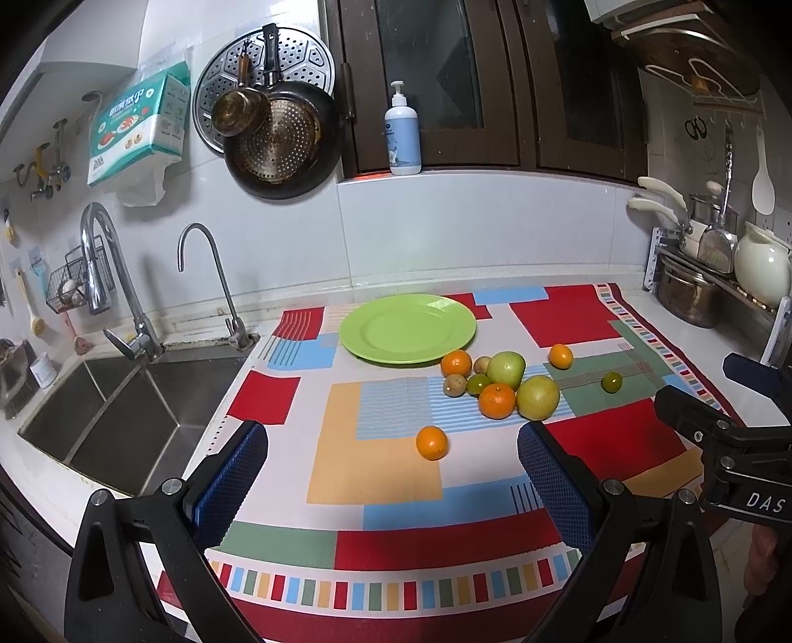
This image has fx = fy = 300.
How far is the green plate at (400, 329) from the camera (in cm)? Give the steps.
Real size ≈ 21.8 cm
Edges: (339, 329), (475, 329)
Size in pixels = 475 - 339 = 136 px
Distance = focal length · real size / size in pixels = 300 · 21.8 / 136 = 48.1 cm
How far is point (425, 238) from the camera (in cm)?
54.6
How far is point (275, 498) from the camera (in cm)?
25.0
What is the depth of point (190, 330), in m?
0.61
